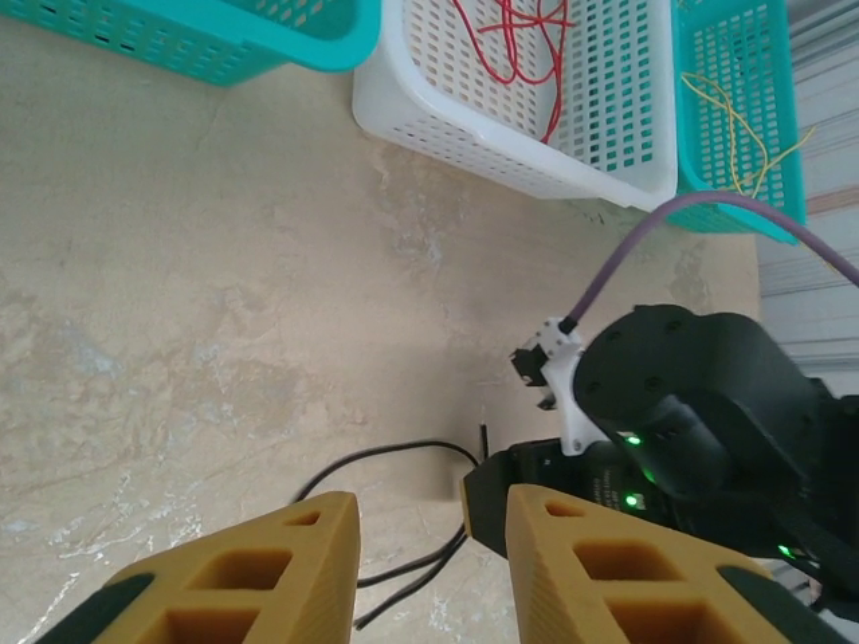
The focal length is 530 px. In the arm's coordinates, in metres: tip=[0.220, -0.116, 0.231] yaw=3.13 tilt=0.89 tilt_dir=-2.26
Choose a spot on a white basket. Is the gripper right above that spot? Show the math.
White basket: at (424, 97)
Going straight down, the gripper lands at: (166, 450)
Offset right in the image ≈ 0.078 m
Offset up in the image ≈ 0.172 m
Image right, in the arm's axes = (cos(yaw), sin(yaw)) = (cos(3.13), sin(3.13)) = (-1.000, 0.012)
Image up, in the arm's axes = (-sin(yaw), cos(yaw)) = (-0.012, -1.000)
Move = offset right · image right + offset up · image up = 0.078 · (-1.000, 0.012) + 0.172 · (-0.012, -1.000) = (-0.080, -0.171) m
Goal = tip + move = (0.220, -0.116) + (-0.080, -0.171) = (0.140, -0.287) m
Length of the move = √((-0.080)² + (-0.171)²) = 0.189 m
Lined up (within 0.02 m)? 0.189 ≥ 0.02, so no
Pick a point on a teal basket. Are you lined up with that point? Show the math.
Teal basket: at (216, 59)
Going straight down, the gripper lands at: (166, 450)
Offset right in the image ≈ -0.006 m (as if seen from straight overhead; perspective puts the point's pixel right of the landing spot)
Offset up in the image ≈ 0.189 m
Image right, in the arm's axes = (cos(yaw), sin(yaw)) = (cos(3.13), sin(3.13)) = (-1.000, 0.012)
Image up, in the arm's axes = (-sin(yaw), cos(yaw)) = (-0.012, -1.000)
Move = offset right · image right + offset up · image up = -0.006 · (-1.000, 0.012) + 0.189 · (-0.012, -1.000) = (0.004, -0.189) m
Goal = tip + move = (0.220, -0.116) + (0.004, -0.189) = (0.224, -0.305) m
Length of the move = √(0.004² + (-0.189)²) = 0.189 m
Lined up (within 0.02 m)? 0.189 ≥ 0.02, so no
